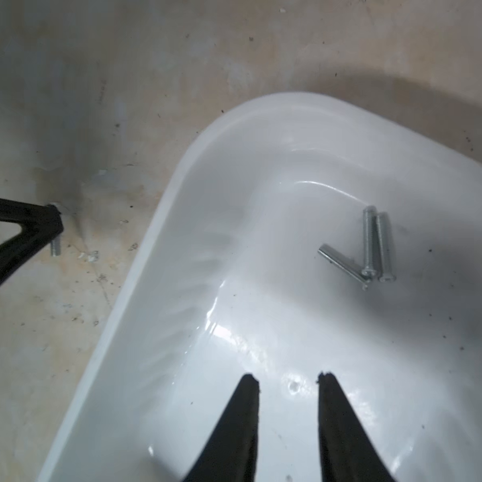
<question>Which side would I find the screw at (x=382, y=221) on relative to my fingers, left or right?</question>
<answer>Right</answer>
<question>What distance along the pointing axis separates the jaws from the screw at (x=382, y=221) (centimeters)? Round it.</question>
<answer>7 cm</answer>
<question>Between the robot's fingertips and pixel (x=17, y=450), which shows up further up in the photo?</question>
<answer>The robot's fingertips</answer>
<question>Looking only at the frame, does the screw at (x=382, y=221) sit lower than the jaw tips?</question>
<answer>No</answer>
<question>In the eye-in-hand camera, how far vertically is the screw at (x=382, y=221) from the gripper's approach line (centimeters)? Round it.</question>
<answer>Up by 3 cm</answer>
